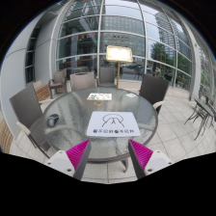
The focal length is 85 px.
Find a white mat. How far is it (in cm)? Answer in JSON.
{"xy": [114, 119], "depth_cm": 48.6}
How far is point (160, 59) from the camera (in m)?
2.506
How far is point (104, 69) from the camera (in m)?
2.586
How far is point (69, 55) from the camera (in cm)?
257.6
